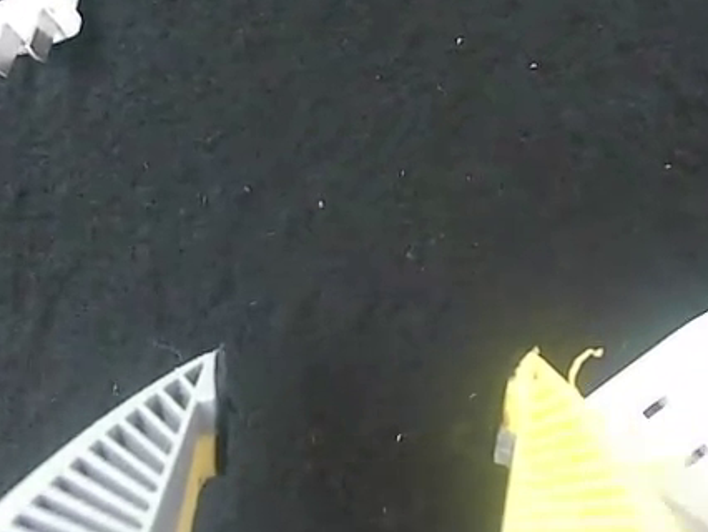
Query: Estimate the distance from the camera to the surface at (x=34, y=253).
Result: about 17.9 cm
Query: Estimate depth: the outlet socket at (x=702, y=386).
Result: about 16.5 cm
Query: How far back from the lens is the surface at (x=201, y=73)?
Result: about 21.0 cm
